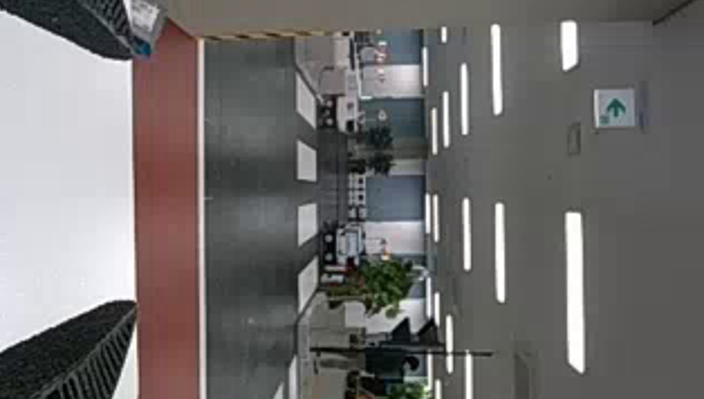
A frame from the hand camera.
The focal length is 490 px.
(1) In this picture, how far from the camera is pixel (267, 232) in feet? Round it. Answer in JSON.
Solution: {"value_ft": 16}
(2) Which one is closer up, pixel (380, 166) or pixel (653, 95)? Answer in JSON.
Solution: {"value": "pixel (653, 95)"}
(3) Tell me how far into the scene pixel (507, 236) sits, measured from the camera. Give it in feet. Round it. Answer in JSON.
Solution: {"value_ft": 20}
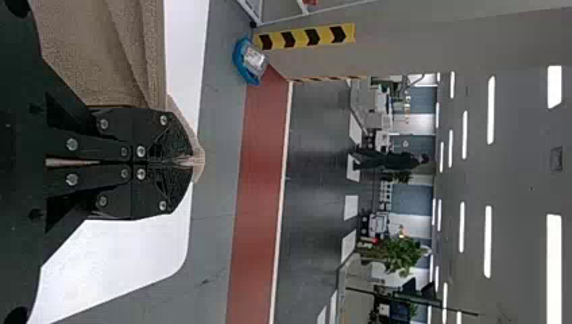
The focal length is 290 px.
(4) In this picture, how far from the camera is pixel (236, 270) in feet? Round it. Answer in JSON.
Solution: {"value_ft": 7}
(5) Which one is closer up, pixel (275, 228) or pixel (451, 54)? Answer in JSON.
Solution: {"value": "pixel (451, 54)"}
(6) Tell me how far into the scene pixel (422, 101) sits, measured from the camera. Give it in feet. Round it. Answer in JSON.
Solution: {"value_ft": 41}
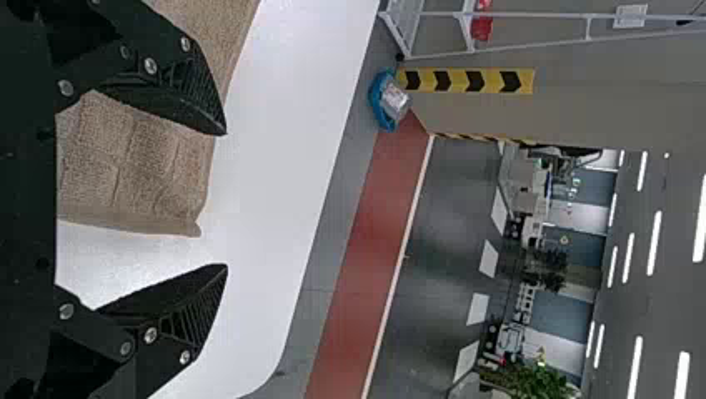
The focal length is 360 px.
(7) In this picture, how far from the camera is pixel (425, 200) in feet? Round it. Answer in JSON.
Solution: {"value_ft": 11}
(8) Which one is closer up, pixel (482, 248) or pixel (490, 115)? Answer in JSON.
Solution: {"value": "pixel (490, 115)"}
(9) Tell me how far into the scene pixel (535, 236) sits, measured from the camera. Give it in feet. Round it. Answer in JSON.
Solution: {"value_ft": 29}
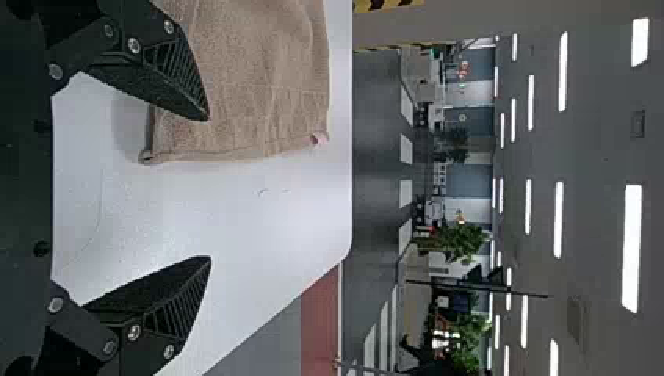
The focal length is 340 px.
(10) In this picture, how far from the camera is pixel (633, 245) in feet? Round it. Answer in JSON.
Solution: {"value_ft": 11}
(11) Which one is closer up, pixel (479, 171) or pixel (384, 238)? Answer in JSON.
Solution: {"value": "pixel (384, 238)"}
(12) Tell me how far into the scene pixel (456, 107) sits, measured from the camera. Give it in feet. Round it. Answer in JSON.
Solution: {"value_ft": 33}
